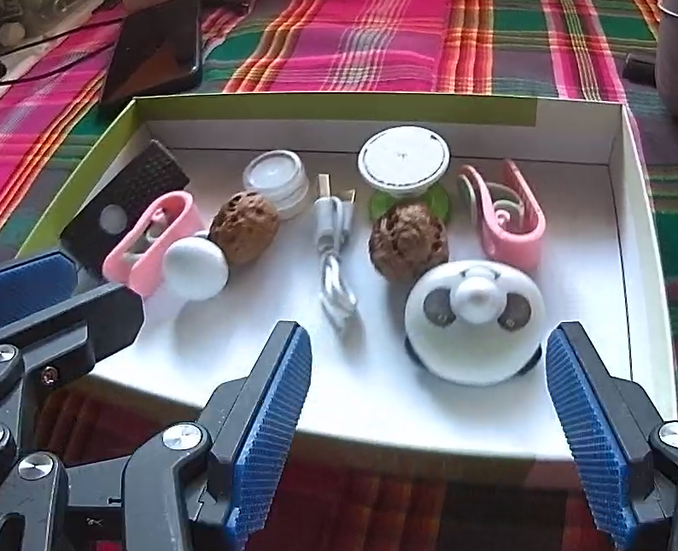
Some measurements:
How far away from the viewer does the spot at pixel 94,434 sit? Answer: 18.1 cm
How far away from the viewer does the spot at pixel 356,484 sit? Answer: 15.5 cm
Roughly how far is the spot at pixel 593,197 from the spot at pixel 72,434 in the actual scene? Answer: 23.4 cm
